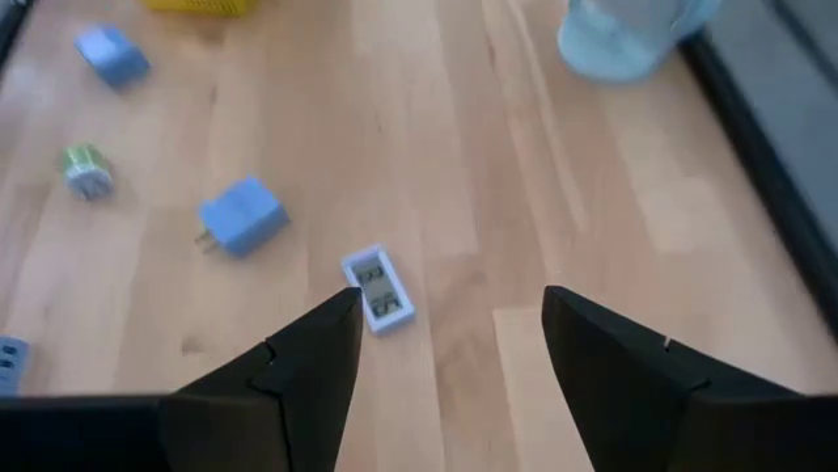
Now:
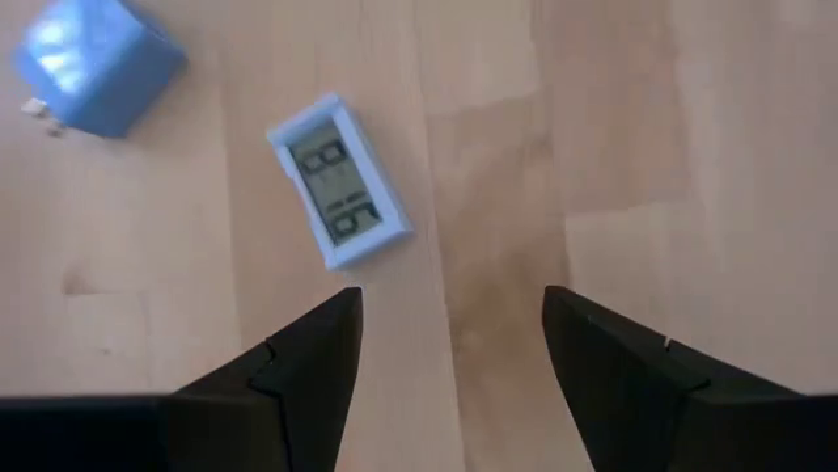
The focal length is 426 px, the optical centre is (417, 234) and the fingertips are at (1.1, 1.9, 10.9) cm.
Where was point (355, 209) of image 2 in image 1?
[387, 302]
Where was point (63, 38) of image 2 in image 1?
[234, 204]
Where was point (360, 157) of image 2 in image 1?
[392, 275]
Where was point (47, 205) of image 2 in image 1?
[184, 294]
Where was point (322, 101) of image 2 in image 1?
[371, 246]
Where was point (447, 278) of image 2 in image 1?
[434, 341]
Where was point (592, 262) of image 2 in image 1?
[508, 333]
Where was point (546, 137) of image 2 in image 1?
[483, 272]
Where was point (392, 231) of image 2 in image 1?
[407, 312]
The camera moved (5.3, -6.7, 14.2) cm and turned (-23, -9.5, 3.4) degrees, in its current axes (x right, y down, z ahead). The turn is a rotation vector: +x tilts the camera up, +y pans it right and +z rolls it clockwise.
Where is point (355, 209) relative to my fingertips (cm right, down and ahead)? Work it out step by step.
Match in image 1: (387, 302)
Lens distortion: small
With the camera's turn undone = (387, 302) rotated by (23, 9.5, -3.4) degrees = (458, 128)
Shift in x = 458 − 355 = 103 px
Pixels from centre = 458 − 417 = 41 px
Depth = (focal length × move right − pixels from centre × move ahead) / shift = (426 × 5.3 − 41 × 14.2) / 103 = (2257.8 − 582.2) / 103 = 1675.6 / 103 = 16.3 cm
Right of the camera = (x − centre x) × depth / focal length = (355 − 417) × 16.3 / 426 = -2.4 cm
Down from the camera = (y − centre y) × depth / focal length = (209 − 234) × 16.3 / 426 = -1.0 cm
From the fingertips = (right, down, depth) − fingertips = (-2.4, -1.0, 16.3) − (1.1, 1.9, 10.9) = (-3.5, -2.9, 5.4) cm
Between the fingers? no
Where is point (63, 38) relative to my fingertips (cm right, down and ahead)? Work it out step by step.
Match in image 1: (234, 204)
Lens distortion: small
With the camera's turn undone = (234, 204) rotated by (23, 9.5, -3.4) degrees = (292, 34)
Shift in x = 292 − 63 = 229 px
Pixels from centre = 292 − 417 = -125 px
Depth = (focal length × move right − pixels from centre × move ahead) / shift = (426 × 5.3 − (-125) × 14.2) / 229 = (2257.8 − (-1775)) / 229 = 4032.8 / 229 = 17.6 cm
Right of the camera ≈ -14.8 cm
Down from the camera ≈ -8.2 cm
From the fingertips = (right, down, depth) − fingertips = (-14.8, -8.2, 17.6) − (1.1, 1.9, 10.9) = (-15.9, -10.1, 6.7) cm
Between the fingers? no
